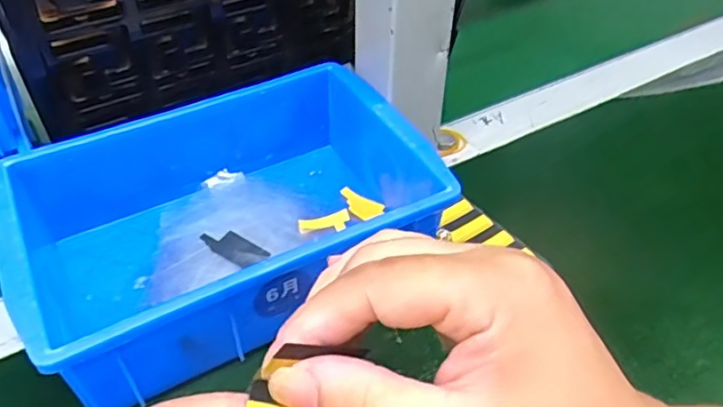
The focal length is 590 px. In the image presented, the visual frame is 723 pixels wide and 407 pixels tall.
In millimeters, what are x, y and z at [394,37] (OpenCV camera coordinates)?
(17, -87, 306)

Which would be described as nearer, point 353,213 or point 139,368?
point 139,368

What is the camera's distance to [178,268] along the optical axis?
0.312 metres

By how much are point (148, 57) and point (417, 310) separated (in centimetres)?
25.1

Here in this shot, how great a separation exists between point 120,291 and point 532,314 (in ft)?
0.761

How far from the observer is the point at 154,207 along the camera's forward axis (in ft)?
1.126

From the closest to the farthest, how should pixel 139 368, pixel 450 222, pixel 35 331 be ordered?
pixel 35 331 → pixel 139 368 → pixel 450 222

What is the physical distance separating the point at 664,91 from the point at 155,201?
1.275 feet

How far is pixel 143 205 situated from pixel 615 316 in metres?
0.269

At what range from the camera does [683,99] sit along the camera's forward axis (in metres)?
0.451

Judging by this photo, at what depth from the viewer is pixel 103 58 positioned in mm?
318

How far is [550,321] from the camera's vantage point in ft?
0.497

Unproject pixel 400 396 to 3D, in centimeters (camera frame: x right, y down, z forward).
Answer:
(1.0, 5.0, 15.1)

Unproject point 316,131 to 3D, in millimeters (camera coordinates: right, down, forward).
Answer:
(-29, -47, 383)

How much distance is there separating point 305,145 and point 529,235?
0.502 feet

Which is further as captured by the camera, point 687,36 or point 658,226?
point 687,36

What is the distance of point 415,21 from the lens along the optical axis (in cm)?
30.9

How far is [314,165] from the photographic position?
378 mm

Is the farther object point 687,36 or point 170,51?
point 687,36

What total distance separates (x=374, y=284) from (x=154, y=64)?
0.241m

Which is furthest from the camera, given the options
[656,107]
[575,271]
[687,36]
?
[687,36]

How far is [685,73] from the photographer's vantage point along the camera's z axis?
1.575 feet

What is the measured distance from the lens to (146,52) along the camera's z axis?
0.331 meters
